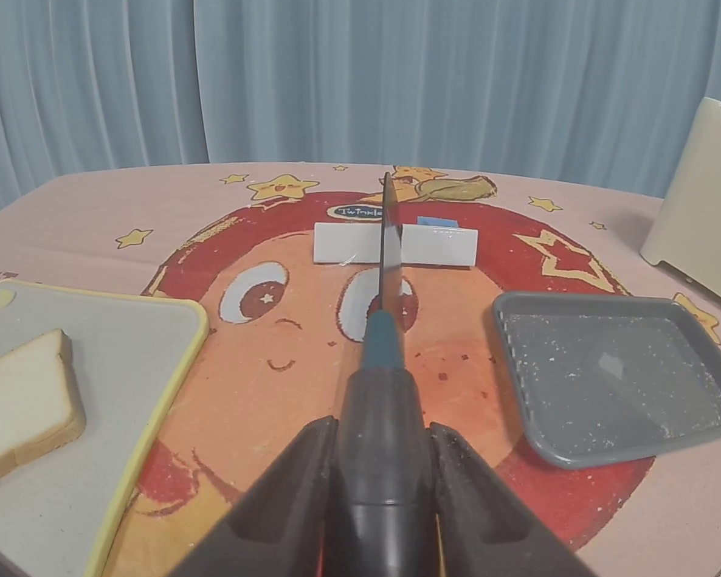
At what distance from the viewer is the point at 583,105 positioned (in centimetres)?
72.6

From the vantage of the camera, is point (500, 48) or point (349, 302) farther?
point (500, 48)

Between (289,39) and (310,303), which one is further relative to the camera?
(289,39)

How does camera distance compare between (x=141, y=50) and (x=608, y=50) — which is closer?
(x=608, y=50)

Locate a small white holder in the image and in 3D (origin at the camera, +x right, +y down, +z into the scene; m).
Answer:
(336,244), at (-0.017, -0.031, 0.220)

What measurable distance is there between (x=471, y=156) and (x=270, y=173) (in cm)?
67.8

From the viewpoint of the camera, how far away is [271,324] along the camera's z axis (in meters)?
0.179

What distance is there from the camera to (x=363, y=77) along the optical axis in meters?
0.742

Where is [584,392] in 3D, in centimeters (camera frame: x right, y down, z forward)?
(10.7, 5.3, 12.9)

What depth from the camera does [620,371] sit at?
0.135 metres

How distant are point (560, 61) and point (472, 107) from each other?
0.288 meters

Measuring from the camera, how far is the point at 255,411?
136 mm

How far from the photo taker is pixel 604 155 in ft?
2.561

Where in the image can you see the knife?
(388,284)

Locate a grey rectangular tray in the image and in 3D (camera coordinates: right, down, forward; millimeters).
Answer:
(639, 393), at (141, 57, 123)

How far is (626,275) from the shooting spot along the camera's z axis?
211mm

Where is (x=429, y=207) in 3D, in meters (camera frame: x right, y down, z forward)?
(0.069, -0.081, 0.305)

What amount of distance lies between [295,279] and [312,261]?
0.079 ft

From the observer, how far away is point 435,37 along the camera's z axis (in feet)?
2.142

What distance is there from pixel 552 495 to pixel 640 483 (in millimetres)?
45

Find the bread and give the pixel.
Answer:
(5, 411)
